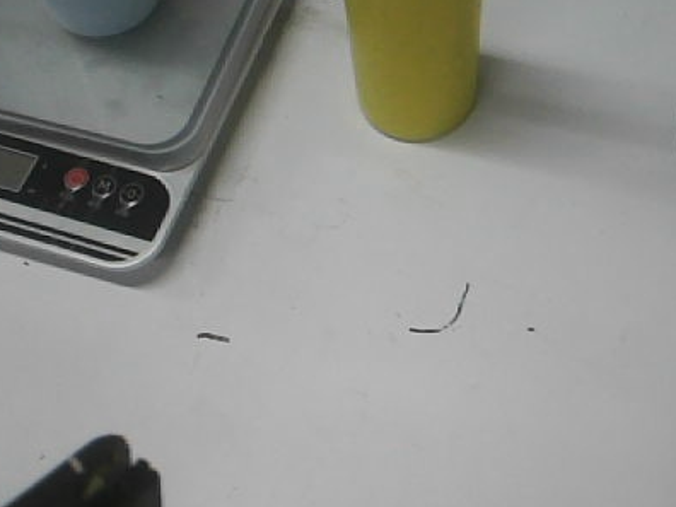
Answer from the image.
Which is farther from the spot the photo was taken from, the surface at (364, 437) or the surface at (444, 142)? surface at (444, 142)
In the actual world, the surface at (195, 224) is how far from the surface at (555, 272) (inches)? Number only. 7.0
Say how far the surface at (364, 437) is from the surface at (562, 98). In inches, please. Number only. 8.2
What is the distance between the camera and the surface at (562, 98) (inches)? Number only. 17.3
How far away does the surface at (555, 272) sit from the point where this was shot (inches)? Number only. 15.6
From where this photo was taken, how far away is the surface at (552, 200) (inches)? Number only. 16.2
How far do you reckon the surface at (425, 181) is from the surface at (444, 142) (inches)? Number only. 1.0
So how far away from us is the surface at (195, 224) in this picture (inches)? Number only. 16.7
